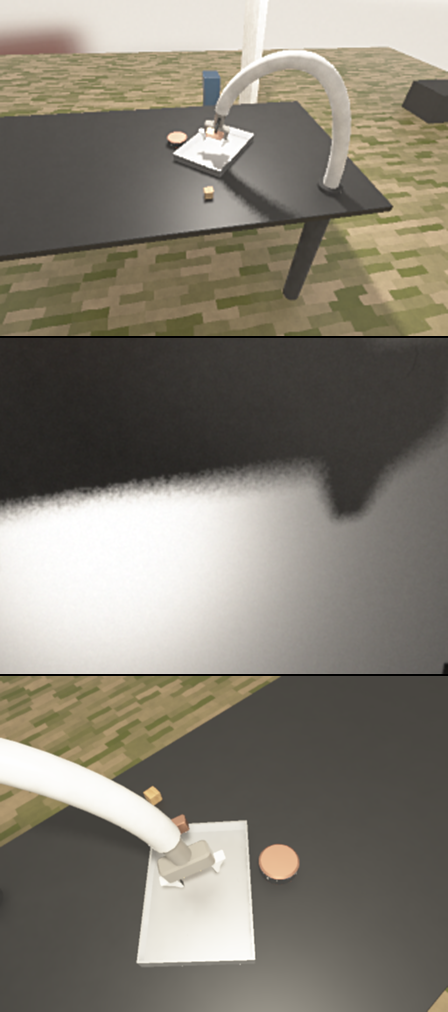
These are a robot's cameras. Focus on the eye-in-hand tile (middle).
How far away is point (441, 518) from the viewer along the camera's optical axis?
0.14 metres

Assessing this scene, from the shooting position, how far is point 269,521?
13.2 centimetres

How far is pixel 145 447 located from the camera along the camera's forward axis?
0.12m

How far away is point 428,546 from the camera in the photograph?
14.6 cm

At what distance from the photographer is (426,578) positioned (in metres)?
0.15

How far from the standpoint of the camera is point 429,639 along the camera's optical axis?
0.16m

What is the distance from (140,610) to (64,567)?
0.066ft

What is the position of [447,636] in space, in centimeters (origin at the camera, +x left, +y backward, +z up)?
(-5.7, -15.9, -3.3)

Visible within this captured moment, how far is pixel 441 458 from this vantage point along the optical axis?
137mm

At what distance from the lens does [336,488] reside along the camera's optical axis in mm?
133

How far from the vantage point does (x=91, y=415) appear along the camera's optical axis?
0.11 m

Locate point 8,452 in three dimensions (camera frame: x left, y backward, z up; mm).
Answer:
(41, -112, 10)

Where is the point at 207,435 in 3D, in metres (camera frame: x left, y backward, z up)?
(0.003, -0.121, 0.014)
